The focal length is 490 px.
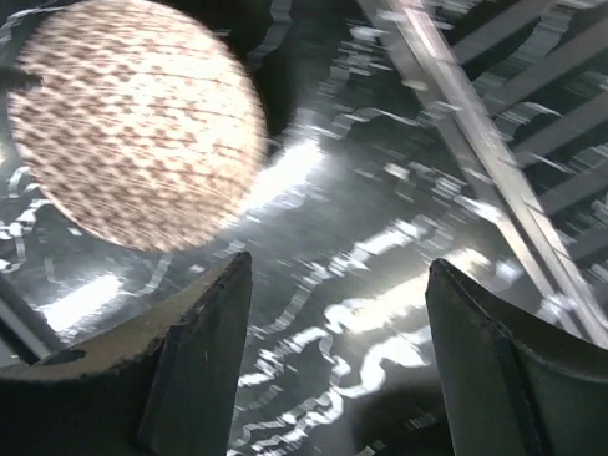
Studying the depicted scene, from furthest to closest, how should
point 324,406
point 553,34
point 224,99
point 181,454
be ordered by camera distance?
point 324,406, point 553,34, point 224,99, point 181,454

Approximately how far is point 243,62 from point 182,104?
0.064m

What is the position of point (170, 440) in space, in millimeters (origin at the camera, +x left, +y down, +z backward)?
(22, 36, -85)

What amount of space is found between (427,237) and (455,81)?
0.090 metres

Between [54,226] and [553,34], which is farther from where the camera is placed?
[54,226]

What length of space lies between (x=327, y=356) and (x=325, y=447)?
0.078m

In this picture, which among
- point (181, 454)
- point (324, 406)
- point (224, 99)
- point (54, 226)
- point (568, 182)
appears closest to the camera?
point (181, 454)

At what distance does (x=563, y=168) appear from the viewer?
25.8cm

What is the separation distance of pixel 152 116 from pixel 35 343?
0.747 ft

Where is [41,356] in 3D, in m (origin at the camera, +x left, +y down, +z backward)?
(0.185, 0.091, -0.363)

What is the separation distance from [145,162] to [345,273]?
13.7cm

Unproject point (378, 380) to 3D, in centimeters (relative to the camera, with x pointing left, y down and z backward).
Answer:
(-5.0, 10.2, -32.8)

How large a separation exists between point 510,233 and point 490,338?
0.689 ft

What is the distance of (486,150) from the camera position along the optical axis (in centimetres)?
26.0

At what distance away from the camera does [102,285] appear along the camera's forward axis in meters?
0.331

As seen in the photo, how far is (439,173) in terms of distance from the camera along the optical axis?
0.269 metres

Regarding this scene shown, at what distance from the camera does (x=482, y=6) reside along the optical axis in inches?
9.21

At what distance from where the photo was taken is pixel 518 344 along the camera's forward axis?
80 millimetres

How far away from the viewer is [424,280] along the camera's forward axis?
0.970 feet

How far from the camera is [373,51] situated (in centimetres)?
25.0

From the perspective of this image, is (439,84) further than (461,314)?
Yes

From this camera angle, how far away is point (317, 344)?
12.75 inches

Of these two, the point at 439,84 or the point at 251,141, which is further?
the point at 439,84
